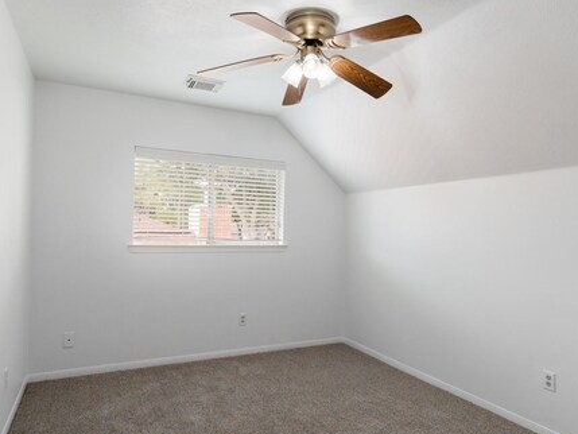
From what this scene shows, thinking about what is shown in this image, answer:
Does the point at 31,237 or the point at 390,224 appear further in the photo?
the point at 390,224

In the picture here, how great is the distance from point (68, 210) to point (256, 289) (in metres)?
1.82

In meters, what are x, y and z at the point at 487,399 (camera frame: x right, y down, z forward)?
(1.40, 1.29, 3.22)

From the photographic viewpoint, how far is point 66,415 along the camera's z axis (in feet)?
9.46

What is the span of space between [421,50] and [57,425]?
3163 mm

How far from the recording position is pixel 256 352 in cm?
436

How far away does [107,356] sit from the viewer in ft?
12.3

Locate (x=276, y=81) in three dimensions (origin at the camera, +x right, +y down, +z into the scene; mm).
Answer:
(-94, -1030, 3458)

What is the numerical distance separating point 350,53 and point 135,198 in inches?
86.5

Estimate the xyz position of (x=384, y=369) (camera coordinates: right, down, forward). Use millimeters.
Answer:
(839, 1344, 3976)

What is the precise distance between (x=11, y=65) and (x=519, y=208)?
326cm

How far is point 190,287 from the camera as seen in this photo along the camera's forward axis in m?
4.08

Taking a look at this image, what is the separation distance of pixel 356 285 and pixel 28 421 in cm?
303

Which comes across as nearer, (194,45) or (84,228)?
(194,45)

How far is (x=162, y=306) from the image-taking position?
3.96m

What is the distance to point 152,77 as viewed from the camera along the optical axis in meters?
3.42

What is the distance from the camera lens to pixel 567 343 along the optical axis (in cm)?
273

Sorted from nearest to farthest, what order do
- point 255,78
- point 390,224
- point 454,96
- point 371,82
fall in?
point 371,82
point 454,96
point 255,78
point 390,224

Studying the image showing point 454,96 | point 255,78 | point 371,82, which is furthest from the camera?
point 255,78

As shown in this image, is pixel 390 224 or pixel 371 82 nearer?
pixel 371 82

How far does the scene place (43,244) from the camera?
3546 millimetres

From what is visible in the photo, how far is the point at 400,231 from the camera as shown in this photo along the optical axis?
411 cm

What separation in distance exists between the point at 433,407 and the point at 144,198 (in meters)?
2.84
